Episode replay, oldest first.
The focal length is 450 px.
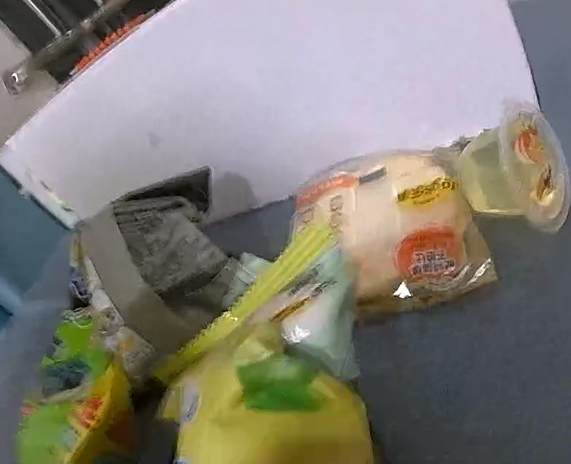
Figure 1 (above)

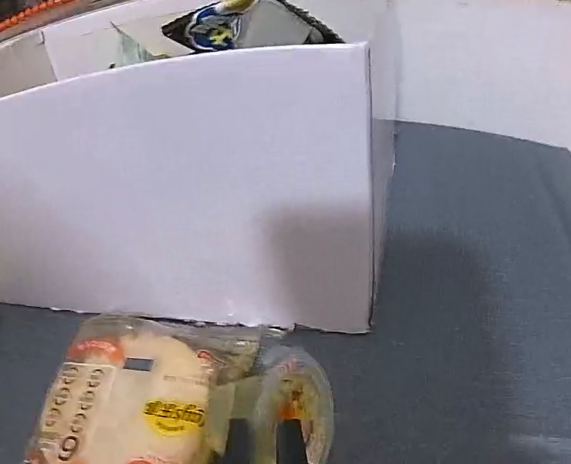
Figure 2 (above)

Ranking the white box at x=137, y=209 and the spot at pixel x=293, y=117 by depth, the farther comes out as the white box at x=137, y=209.
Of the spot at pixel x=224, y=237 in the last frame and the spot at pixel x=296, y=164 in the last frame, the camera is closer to the spot at pixel x=296, y=164 in the last frame.
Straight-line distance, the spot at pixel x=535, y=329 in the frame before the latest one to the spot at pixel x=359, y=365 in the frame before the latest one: two inches.
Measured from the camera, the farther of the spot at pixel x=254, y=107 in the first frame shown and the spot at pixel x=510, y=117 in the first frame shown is the spot at pixel x=254, y=107 in the first frame shown.
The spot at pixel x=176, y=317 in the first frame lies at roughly seven inches from the camera.
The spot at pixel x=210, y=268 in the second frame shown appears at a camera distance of seven inches.
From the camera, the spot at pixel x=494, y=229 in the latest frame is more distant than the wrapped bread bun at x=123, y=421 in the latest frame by three inches.
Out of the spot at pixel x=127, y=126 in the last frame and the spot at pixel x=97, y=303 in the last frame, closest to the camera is the spot at pixel x=127, y=126 in the last frame.
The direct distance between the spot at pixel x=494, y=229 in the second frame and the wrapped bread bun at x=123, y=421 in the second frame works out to eight inches.
